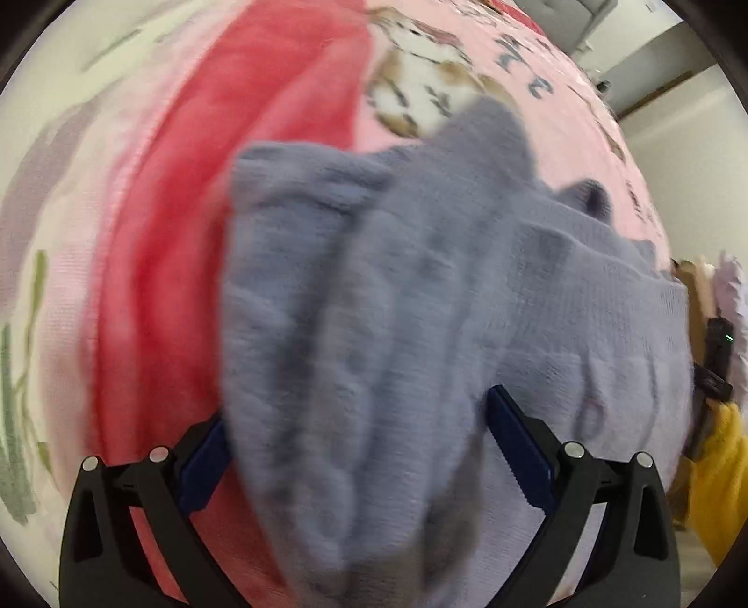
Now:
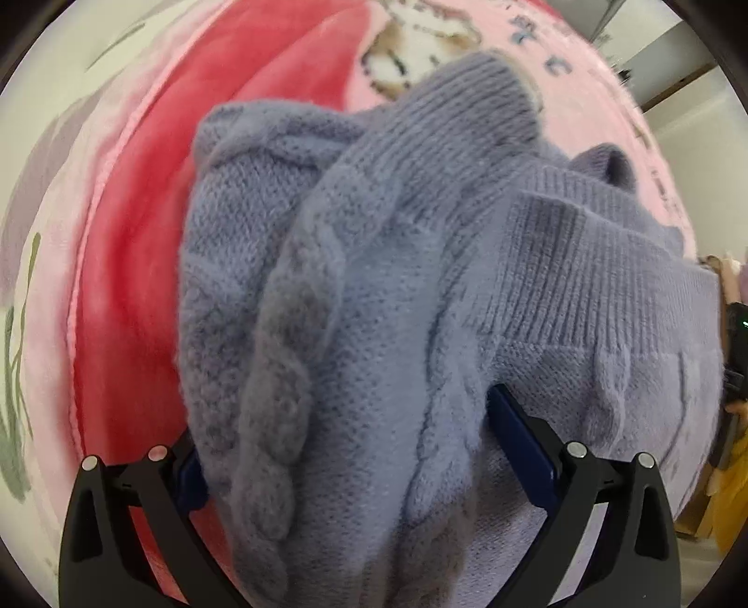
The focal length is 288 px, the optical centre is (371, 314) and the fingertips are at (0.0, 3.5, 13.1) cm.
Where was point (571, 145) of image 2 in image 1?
[552, 169]
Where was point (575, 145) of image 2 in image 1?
[556, 169]
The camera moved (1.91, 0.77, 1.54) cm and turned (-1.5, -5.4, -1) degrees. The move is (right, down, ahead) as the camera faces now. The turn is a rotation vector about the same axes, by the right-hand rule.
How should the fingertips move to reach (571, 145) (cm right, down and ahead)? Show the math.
In image 1: (552, 169)
Lens distortion: too large to triangulate
Depth by eye ≈ 17.4 cm
Right of the camera ≈ 17.5 cm
Down from the camera ≈ -14.9 cm
Offset = (right, down, depth) - fingertips = (17.5, -14.9, 17.4) - (0.0, 3.5, 13.1) = (17.5, -18.4, 4.3) cm
Would the fingertips close on that exact spot? no
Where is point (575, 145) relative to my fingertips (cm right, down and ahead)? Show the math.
In image 1: (556, 169)
Lens distortion: too large to triangulate
Depth by eye ≈ 17.6 cm
Right of the camera ≈ 18.3 cm
Down from the camera ≈ -15.2 cm
Offset = (right, down, depth) - fingertips = (18.3, -15.2, 17.6) - (0.0, 3.5, 13.1) = (18.3, -18.7, 4.5) cm
Would the fingertips close on that exact spot? no
